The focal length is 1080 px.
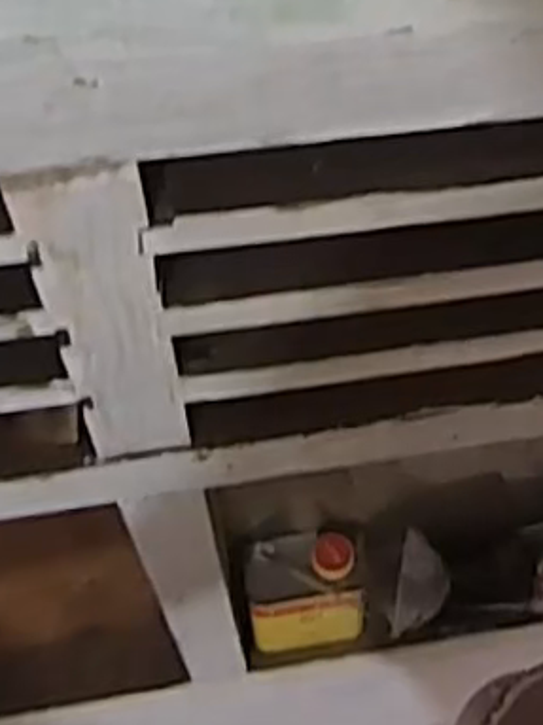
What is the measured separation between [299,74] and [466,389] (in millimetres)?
286

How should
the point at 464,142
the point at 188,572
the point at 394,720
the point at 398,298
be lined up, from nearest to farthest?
the point at 464,142 < the point at 398,298 < the point at 188,572 < the point at 394,720

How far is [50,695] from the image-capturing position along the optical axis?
1183 millimetres

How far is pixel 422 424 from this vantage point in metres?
0.66

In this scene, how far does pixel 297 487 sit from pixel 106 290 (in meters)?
0.56

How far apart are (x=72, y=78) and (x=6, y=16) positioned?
36 mm

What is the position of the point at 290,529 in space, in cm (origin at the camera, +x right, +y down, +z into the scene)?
(1.9, 15.8, 103.8)

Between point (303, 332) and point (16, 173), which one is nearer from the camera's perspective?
point (16, 173)

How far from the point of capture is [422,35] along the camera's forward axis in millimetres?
367

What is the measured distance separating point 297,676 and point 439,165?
2.31m

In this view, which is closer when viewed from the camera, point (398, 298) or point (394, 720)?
point (398, 298)

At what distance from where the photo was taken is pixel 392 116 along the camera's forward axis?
16.09 inches

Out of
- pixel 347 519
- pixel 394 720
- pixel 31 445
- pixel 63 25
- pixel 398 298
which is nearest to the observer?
pixel 63 25

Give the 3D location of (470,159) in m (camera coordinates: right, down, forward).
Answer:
(0.087, -0.089, 0.466)

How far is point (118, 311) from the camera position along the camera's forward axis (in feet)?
1.68

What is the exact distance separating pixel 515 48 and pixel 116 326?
23.6 centimetres

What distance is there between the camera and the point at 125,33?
0.35 m

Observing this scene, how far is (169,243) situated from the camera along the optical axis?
1.542 feet

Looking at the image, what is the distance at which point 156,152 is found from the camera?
1.356 feet

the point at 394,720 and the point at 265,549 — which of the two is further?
the point at 394,720

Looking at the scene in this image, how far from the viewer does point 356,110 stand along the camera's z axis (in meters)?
0.40

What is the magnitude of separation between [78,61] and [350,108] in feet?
0.33

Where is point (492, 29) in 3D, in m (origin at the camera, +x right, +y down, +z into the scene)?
(0.078, -0.117, 0.370)
